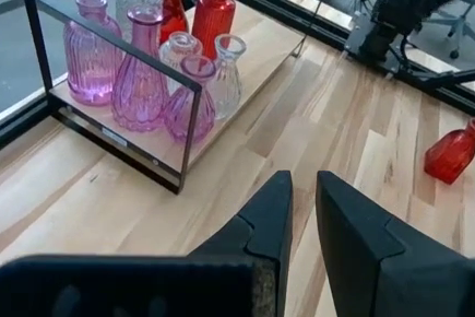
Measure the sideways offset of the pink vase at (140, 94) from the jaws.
Maybe 6.5 inches to the left.

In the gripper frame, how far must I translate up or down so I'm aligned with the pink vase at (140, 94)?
Go 1.9 inches down.

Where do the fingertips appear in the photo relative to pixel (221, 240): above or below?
In the photo, the fingertips are above pixel (221, 240).

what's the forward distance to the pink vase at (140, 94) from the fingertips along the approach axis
The pink vase at (140, 94): 11.5 inches.

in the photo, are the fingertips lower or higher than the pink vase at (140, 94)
The fingertips are lower in the photo.

